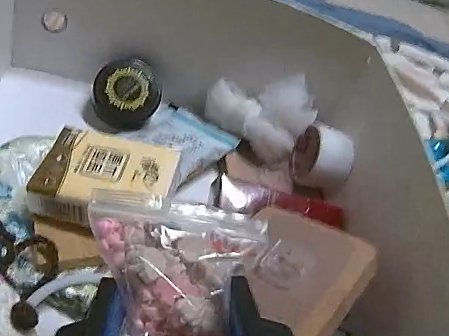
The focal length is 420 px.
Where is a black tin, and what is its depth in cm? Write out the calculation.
Location: (126, 87)
Edge pixels: (91, 95), (161, 95)
Span in the image = 161 − 91 = 70 px
Real span ≈ 4.7 cm
Depth = focal length × real span / span in the image = 420 × 4.7 / 70 = 28.2 cm
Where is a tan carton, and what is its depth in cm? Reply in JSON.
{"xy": [102, 171], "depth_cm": 21.3}
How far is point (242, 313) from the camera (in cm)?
10.1
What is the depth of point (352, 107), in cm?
27.4
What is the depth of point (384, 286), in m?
0.20
